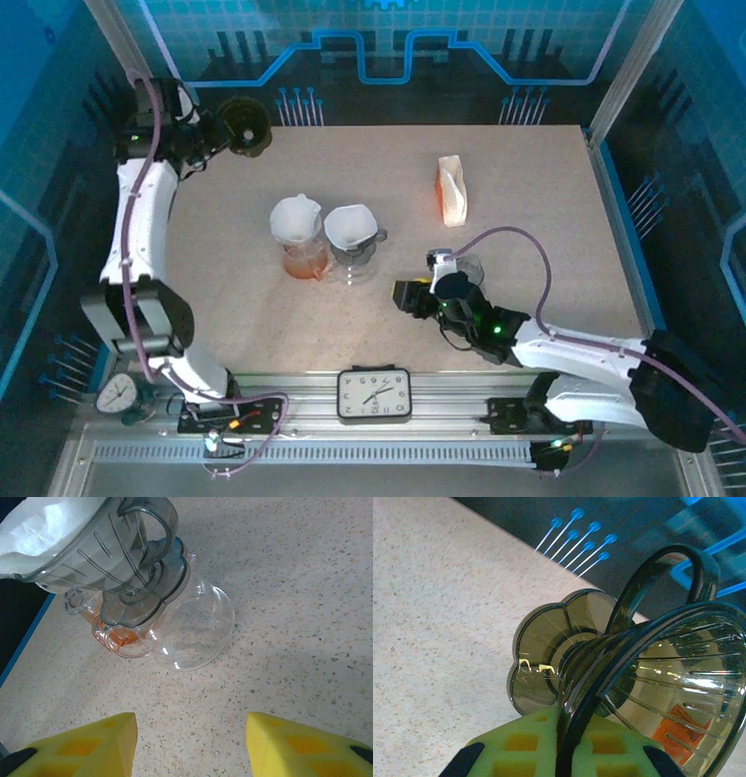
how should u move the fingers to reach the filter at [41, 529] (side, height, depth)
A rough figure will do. 8 cm to the left; 7 cm up; 6 cm forward
